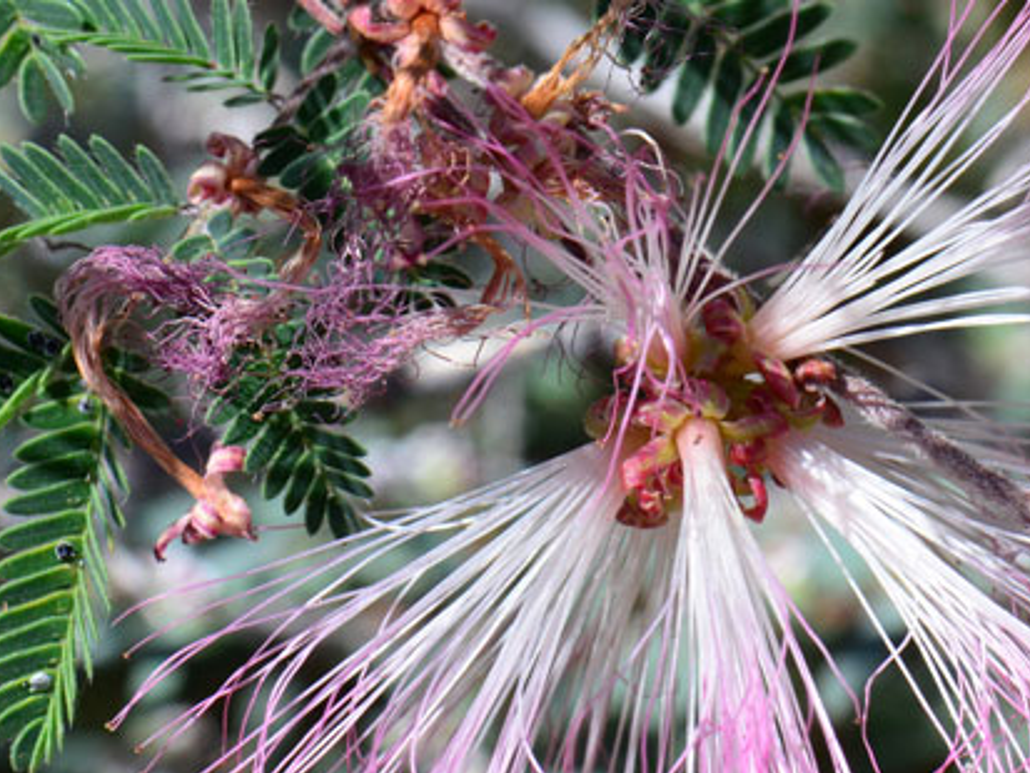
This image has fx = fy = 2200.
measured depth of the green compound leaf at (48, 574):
10.9 cm.
